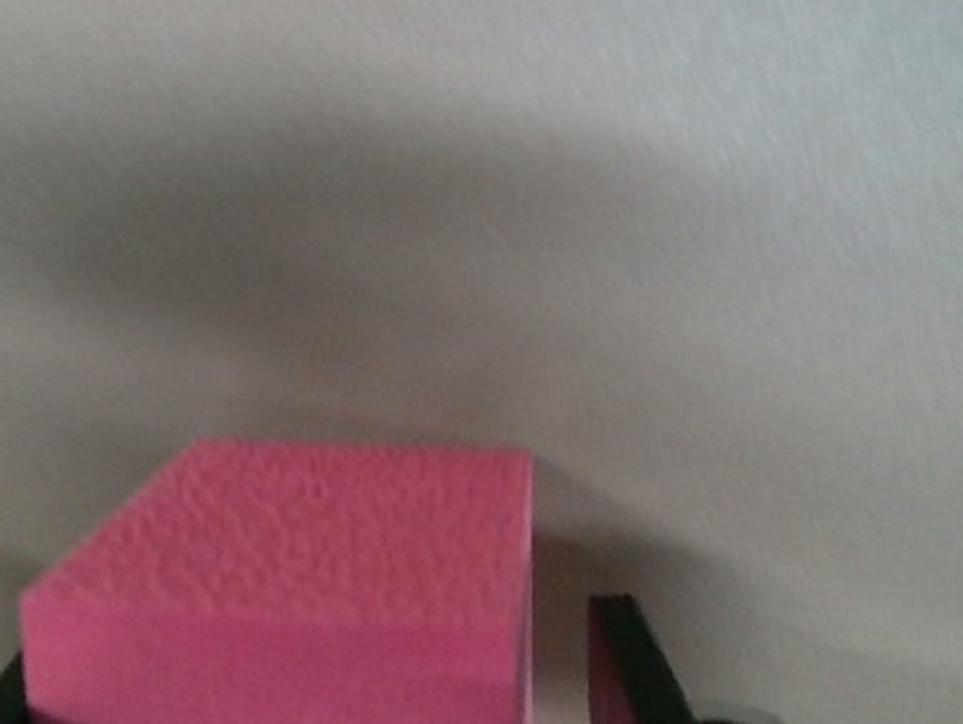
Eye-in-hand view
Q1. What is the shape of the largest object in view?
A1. It is a box-like block with flat faces and straight edges.

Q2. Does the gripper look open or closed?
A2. Open, with its fingers apart.

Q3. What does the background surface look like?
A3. A plain, pale grey surface with soft shadows.

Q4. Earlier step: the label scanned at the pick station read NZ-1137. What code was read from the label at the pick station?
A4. The label at the pick station read NZ-1137.

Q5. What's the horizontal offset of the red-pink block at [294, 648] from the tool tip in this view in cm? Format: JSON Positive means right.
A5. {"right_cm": -0.3}

